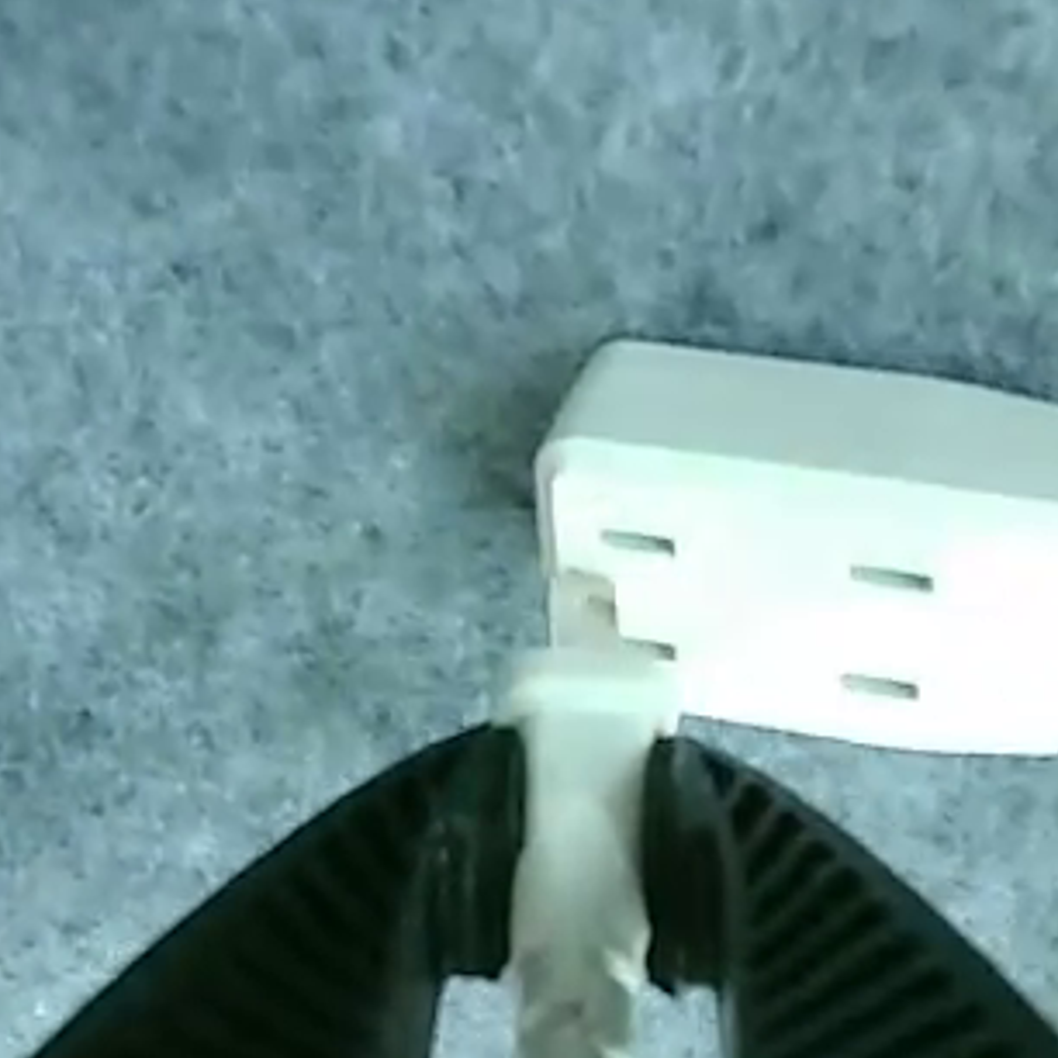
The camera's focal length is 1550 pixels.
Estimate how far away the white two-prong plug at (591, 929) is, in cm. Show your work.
True size ~ 1.1 cm
Edge pixels: (509, 923), (647, 934)
Size in the image = sqrt((647 - 509)**2 + (934 - 923)**2) = 138 px
Distance = focal length * true size / size in the image = 1550 * 1.1 / 138 = 12.4 cm
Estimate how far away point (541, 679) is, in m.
0.129
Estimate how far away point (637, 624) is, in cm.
13.4
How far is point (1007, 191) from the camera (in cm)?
13.5
